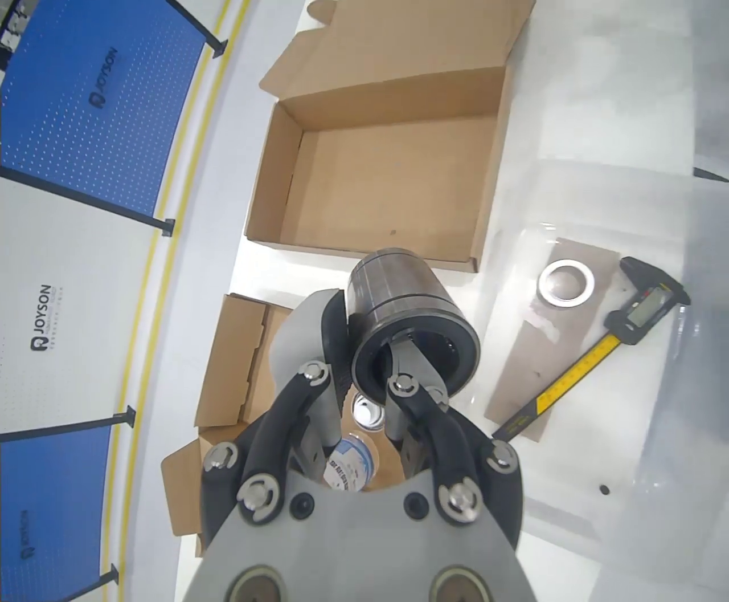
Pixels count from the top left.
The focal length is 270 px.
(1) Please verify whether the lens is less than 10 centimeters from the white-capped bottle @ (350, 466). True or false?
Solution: False
